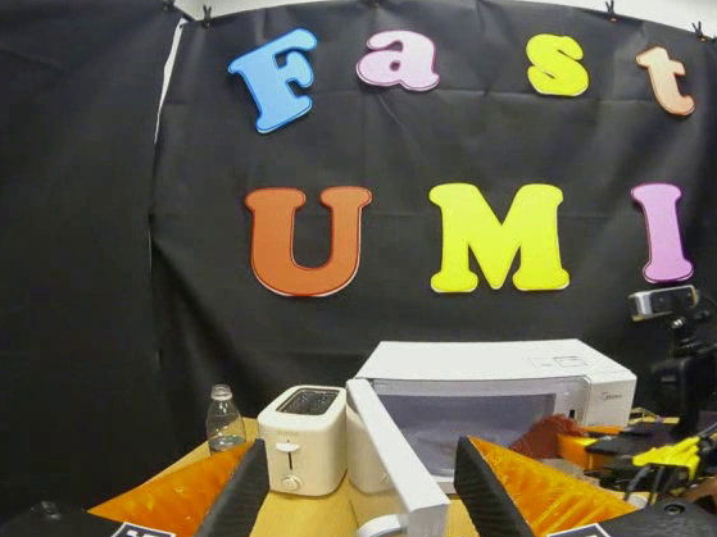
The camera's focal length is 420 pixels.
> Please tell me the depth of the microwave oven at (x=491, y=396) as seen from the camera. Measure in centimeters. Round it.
about 49 centimeters
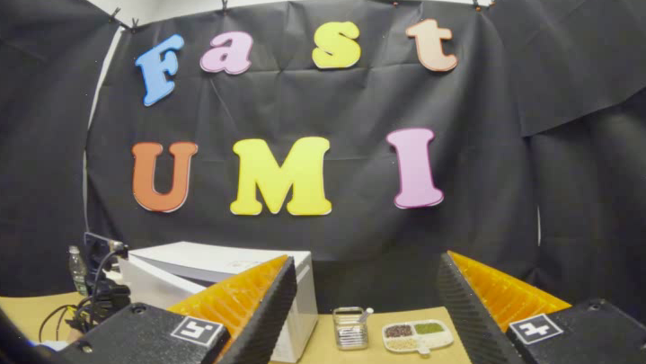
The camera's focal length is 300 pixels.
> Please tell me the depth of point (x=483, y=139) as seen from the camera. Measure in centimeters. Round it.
about 92 centimeters
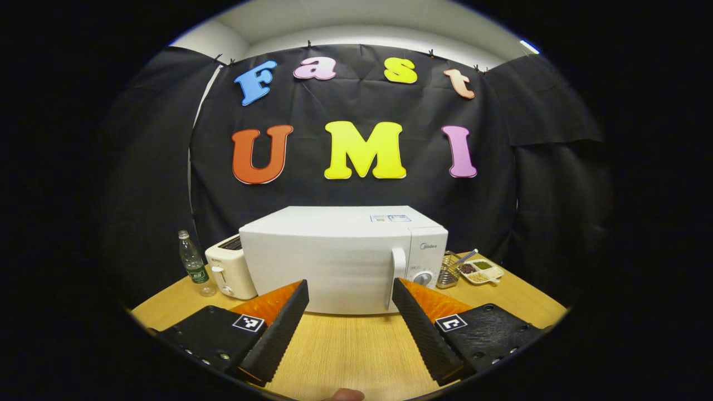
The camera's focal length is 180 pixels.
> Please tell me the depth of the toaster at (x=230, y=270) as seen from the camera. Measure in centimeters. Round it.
about 31 centimeters
